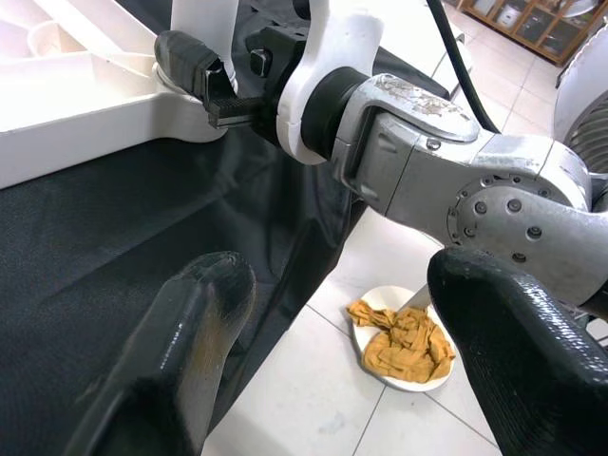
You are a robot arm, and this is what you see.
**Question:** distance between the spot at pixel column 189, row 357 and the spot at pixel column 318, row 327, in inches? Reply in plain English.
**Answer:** The distance from the spot at pixel column 189, row 357 to the spot at pixel column 318, row 327 is 35.2 inches.

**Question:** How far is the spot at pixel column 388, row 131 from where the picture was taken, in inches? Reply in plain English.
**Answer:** In this image, the depth of the spot at pixel column 388, row 131 is roughly 6.8 inches.

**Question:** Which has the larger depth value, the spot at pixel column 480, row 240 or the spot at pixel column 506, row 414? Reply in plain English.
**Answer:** Seen from the camera, of the spot at pixel column 480, row 240 and the spot at pixel column 506, row 414 the further one is the spot at pixel column 480, row 240.

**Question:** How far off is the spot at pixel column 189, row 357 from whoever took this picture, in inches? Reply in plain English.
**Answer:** From the viewpoint of this photo, the spot at pixel column 189, row 357 is 2.5 inches away.

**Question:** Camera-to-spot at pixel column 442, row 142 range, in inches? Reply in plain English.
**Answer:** The spot at pixel column 442, row 142 appears at a camera distance of 6.5 inches.

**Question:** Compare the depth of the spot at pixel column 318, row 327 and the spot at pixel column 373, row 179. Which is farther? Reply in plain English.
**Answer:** Of the spot at pixel column 318, row 327 and the spot at pixel column 373, row 179, the one farther from the camera is the spot at pixel column 318, row 327.

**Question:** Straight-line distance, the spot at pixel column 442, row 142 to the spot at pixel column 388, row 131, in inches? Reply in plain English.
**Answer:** As the crow flies, the spot at pixel column 442, row 142 to the spot at pixel column 388, row 131 is 0.9 inches.

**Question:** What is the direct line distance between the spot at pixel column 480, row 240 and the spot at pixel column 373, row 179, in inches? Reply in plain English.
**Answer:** The direct distance between the spot at pixel column 480, row 240 and the spot at pixel column 373, row 179 works out to 2.2 inches.

